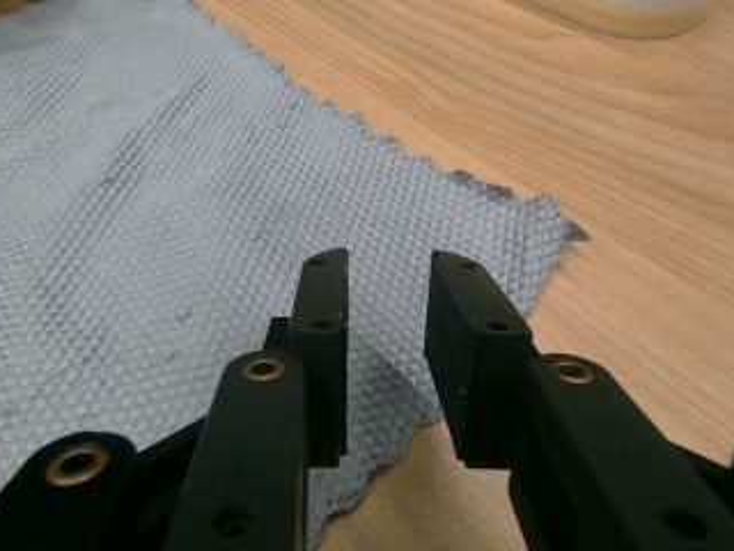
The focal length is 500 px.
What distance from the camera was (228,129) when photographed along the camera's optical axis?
0.550ft

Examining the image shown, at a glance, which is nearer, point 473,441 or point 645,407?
point 473,441

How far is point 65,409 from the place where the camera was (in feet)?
0.367

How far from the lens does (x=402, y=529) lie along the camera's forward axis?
103 mm

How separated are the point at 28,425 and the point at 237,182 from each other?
8.5 cm

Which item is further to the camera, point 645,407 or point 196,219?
point 196,219

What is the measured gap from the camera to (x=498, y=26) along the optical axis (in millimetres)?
206

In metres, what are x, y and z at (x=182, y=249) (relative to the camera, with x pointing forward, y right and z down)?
(0.139, -0.052, -0.007)

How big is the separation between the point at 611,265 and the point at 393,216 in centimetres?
6.2

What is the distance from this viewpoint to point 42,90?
178 mm

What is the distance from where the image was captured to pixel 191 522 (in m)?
0.047

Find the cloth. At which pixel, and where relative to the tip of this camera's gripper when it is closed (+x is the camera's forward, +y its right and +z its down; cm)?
[92, 230], offset (3.0, -8.5, -2.0)

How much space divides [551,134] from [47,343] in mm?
163

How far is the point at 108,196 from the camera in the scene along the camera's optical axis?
5.92 inches

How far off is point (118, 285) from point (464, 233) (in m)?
0.097

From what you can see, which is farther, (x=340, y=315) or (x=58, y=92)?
(x=58, y=92)

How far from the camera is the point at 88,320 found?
0.412 ft

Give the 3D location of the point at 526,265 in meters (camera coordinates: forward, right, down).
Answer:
(0.137, 0.043, -0.003)
